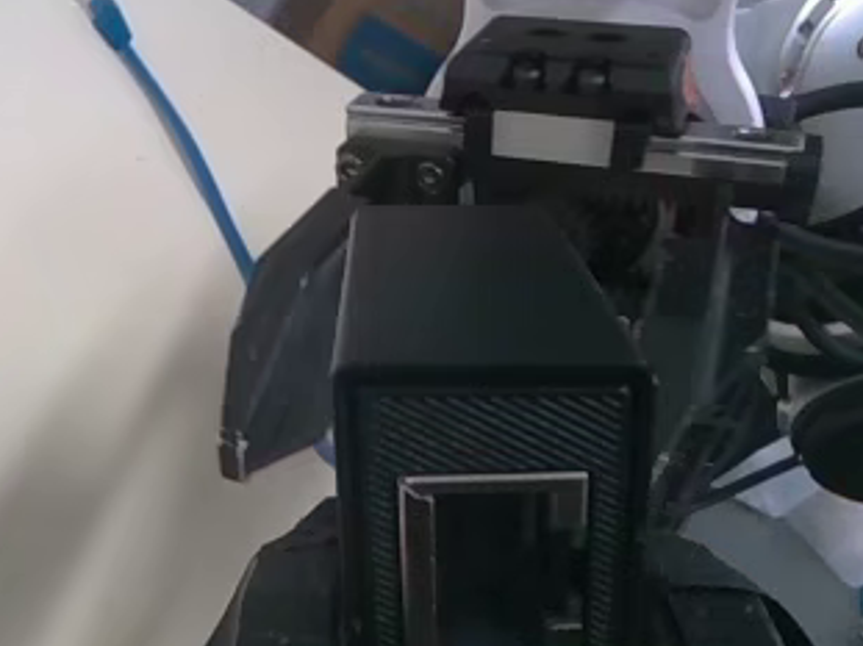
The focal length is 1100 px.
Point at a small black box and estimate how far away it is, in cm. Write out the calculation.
Location: (486, 619)
Edges: (348, 623), (634, 623)
Apparent span = 634 - 348 = 286 px
Physical span ≈ 2.0 cm
Depth = focal length * physical span / apparent span = 1100 * 2.0 / 286 = 7.7 cm
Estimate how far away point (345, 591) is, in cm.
7.8
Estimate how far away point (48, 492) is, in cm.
27.1
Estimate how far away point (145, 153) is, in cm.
43.2
